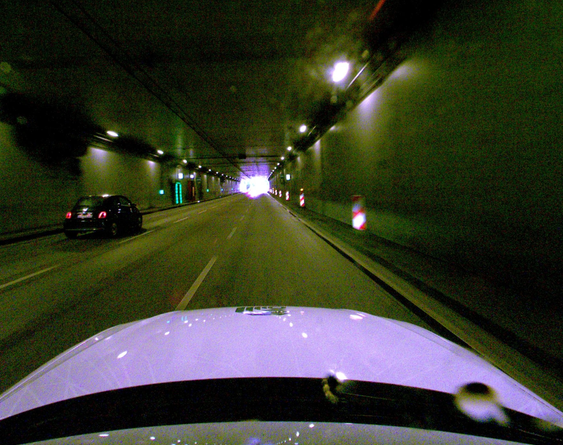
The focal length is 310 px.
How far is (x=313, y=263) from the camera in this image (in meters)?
6.66

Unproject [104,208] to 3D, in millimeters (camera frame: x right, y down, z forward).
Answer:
(-5907, -469, 9888)

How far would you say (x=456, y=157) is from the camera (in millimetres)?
5434

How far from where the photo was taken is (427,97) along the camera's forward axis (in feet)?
19.9

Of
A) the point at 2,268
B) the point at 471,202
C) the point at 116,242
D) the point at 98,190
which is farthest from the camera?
the point at 98,190

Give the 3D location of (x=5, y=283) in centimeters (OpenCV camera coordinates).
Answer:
(-483, 104, 519)

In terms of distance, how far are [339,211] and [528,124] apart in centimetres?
968

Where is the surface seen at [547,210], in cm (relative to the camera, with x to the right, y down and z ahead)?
(309, -16, 392)

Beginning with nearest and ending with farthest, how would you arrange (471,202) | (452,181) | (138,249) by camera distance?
(471,202) → (452,181) → (138,249)

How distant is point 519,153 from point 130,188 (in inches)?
849

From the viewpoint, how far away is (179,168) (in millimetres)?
33984

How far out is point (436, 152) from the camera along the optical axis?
19.7ft

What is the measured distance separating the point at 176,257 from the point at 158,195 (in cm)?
2160

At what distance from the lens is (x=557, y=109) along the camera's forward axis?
3.62m

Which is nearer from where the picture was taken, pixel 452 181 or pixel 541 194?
pixel 541 194

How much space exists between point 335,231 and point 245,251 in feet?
12.2

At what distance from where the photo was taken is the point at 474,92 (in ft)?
15.8

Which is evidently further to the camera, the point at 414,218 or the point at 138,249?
the point at 138,249

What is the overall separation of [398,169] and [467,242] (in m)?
2.73

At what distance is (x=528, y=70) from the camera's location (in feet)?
12.8

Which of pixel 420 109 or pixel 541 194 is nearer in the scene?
pixel 541 194

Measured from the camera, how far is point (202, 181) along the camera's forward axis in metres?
46.0

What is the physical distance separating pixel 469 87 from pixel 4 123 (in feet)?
45.9
